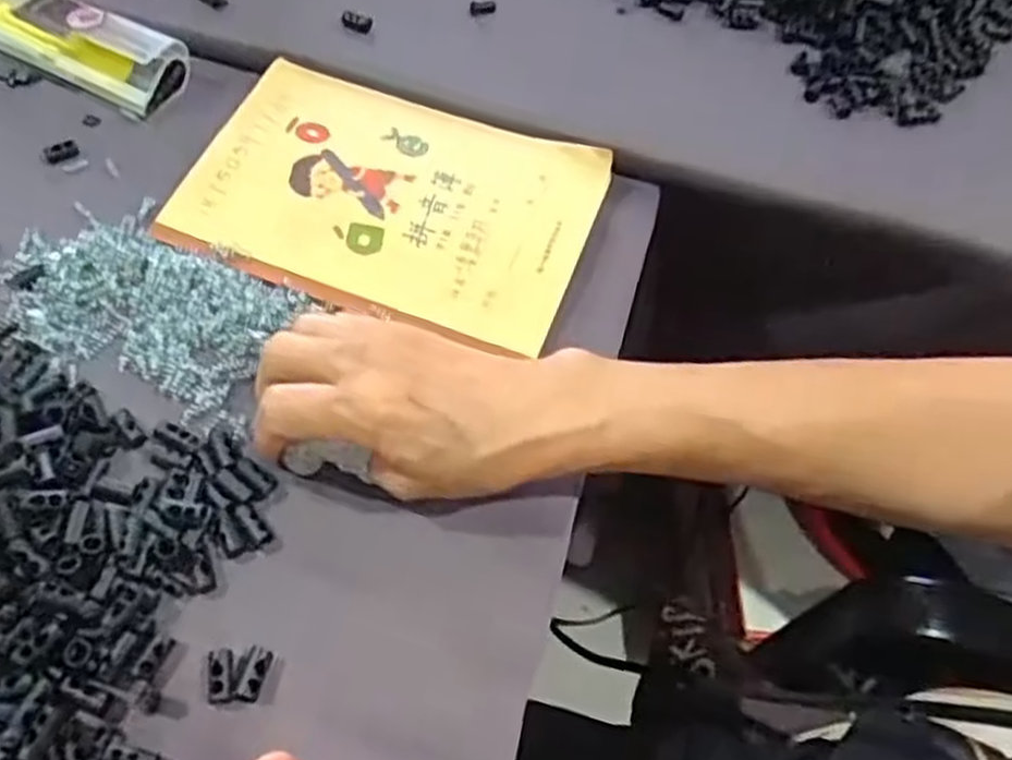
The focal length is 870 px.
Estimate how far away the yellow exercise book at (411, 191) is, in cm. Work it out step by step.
Edge pixels: (199, 155), (578, 263)
Real size: about 20.8 cm
Size in pixels = sqrt((578 - 199)^2 + (263 - 155)^2) = 394 px
Depth = focal length * real size / size in pixels = 870 * 20.8 / 394 = 45.9 cm
